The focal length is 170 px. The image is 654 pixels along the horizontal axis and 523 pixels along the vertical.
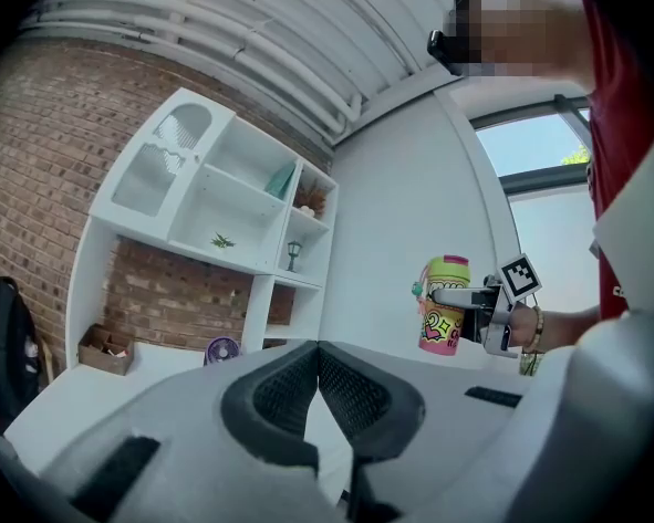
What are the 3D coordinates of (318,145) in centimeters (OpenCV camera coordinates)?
(-7.7, -113.6, 143.2)

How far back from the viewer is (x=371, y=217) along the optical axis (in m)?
1.020

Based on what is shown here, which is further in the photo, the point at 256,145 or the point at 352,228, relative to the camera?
the point at 352,228

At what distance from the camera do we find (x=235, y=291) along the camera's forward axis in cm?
83.0

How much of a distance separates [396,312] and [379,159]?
1.062 m

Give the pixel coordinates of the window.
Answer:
(533, 144)

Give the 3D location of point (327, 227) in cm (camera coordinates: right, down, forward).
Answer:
(0.1, -18.9, 90.7)

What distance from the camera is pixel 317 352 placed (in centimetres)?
10.2

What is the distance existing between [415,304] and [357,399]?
0.748 m

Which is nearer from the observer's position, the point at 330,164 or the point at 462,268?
the point at 462,268

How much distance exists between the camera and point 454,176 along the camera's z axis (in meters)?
0.693

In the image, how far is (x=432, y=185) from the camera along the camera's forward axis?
2.549 feet

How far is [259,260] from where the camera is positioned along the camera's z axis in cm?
78.8

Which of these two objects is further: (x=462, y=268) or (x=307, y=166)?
(x=307, y=166)

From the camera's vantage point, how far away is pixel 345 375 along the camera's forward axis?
7.7cm

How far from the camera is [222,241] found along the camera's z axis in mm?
611

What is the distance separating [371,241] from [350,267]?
0.200m

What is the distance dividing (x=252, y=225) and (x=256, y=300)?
41.6cm
